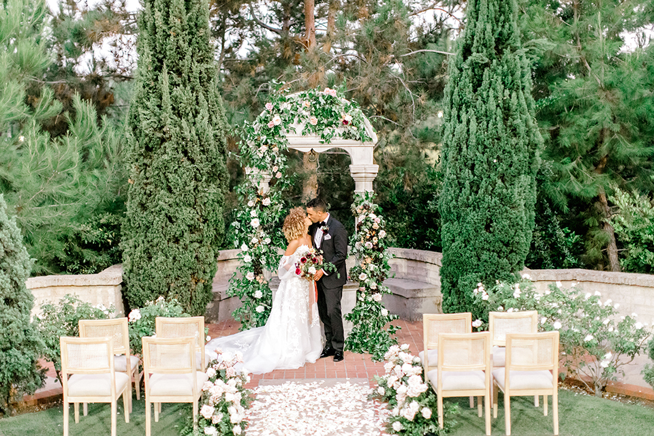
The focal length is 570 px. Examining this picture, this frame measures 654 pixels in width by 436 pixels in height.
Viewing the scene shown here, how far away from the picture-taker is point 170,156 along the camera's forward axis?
281 inches

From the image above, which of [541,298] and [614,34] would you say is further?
[614,34]

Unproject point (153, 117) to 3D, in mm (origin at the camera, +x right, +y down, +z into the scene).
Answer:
(-2178, -1262, 7145)

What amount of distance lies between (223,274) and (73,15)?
5.51 metres

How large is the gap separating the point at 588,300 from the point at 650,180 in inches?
162

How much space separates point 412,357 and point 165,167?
4001 millimetres

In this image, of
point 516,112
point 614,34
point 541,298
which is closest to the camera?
point 541,298

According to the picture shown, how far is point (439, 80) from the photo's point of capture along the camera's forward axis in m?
10.5

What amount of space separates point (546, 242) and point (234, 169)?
18.8 ft

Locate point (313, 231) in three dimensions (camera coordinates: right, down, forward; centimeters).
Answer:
(-17, 17, 688)

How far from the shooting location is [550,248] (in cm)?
887

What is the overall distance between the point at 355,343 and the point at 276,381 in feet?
4.52

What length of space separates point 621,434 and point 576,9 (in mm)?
6972

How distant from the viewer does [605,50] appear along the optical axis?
8.23m

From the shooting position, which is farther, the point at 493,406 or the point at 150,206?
the point at 150,206

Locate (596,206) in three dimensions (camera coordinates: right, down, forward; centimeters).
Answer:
(432, -19, 912)

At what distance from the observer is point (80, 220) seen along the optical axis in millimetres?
8000

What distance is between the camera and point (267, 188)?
729 centimetres

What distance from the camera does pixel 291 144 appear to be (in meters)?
7.13

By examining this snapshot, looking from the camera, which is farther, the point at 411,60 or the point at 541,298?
the point at 411,60

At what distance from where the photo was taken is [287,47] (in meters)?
10.9

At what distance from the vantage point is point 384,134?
33.9 feet

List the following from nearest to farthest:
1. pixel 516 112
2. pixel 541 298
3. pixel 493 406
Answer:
pixel 493 406, pixel 541 298, pixel 516 112
